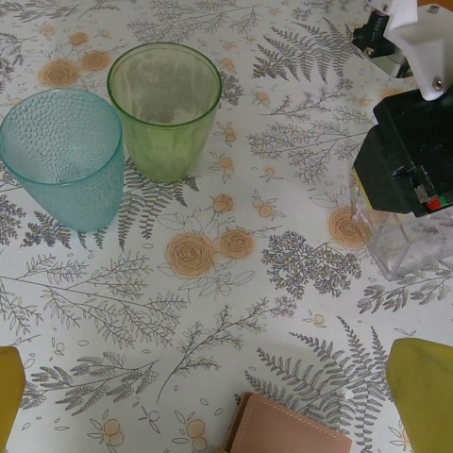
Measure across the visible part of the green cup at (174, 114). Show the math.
Actual size ≈ 10.6 cm
Edge pixels: (151, 42), (192, 170)
Size in the image = √((192 − 151)² + (170 − 42)²) = 134 px
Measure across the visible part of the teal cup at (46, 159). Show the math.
Actual size ≈ 7.4 cm
Edge pixels: (1, 159), (124, 159)
Size in the image = 124 − 1 = 123 px
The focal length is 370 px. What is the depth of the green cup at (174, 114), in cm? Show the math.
Depth = focal length × actual size / size in the image = 370 × 10.6 / 134 = 29.3 cm
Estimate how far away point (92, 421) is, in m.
0.252
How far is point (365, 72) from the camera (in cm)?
41.7
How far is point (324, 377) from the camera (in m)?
0.276
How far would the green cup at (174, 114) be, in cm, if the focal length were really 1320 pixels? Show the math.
Depth = focal length × actual size / size in the image = 1320 × 10.6 / 134 = 104.4 cm
